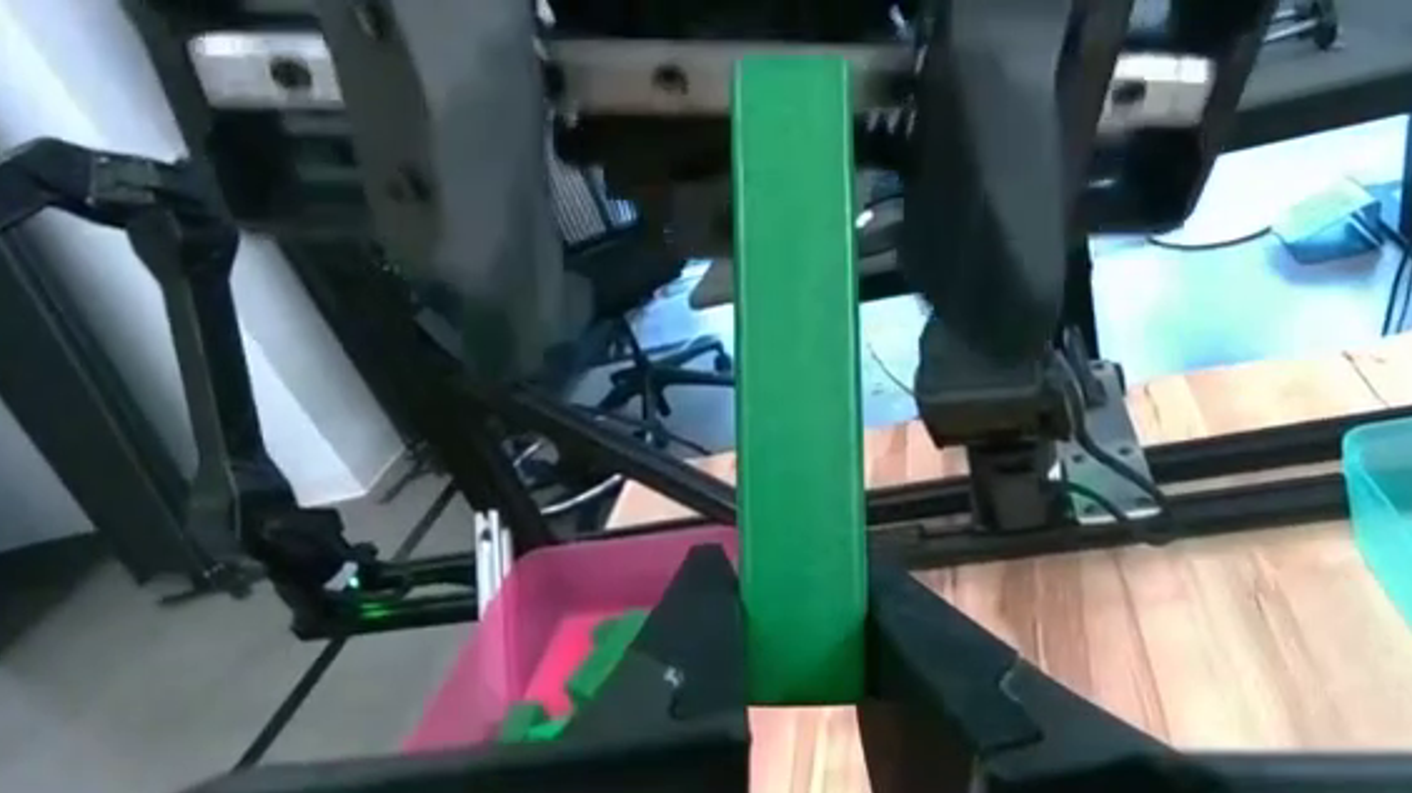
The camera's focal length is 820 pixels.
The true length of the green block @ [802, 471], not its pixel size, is 7 cm.
